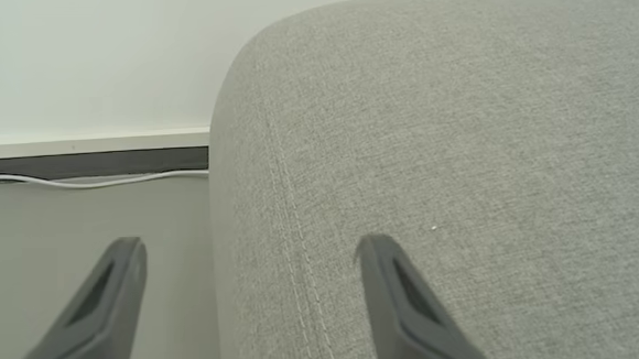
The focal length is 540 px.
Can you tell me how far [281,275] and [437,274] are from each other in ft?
0.205

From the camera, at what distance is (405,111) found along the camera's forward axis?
0.871 ft

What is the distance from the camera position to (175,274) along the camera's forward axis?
1.991 feet

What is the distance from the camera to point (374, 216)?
21.9 centimetres

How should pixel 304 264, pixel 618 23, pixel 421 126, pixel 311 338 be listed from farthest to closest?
pixel 618 23
pixel 421 126
pixel 304 264
pixel 311 338

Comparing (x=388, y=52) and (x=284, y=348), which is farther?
(x=388, y=52)

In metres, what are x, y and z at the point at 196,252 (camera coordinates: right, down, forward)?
(-0.145, 0.087, 0.633)

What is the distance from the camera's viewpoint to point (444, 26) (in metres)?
0.331

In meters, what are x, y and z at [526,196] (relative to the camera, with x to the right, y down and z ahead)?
(0.075, 0.007, 0.213)

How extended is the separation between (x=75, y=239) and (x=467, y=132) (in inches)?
21.65

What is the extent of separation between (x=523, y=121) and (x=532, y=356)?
11.5 cm

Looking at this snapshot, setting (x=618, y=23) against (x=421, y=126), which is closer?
(x=421, y=126)

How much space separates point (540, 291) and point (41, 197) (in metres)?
0.693

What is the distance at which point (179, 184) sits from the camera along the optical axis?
29.04 inches

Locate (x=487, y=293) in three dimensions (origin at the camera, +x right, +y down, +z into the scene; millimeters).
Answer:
(53, 37, 183)

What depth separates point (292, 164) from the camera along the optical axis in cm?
26.2

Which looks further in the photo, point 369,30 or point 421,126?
point 369,30

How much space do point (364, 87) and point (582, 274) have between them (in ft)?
0.470

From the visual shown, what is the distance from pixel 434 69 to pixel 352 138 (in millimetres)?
64

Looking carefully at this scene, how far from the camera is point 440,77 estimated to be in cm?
28.5

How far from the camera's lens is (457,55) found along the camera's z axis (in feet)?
0.984

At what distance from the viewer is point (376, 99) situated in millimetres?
278

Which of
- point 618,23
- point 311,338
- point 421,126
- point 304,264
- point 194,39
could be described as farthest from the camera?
point 194,39
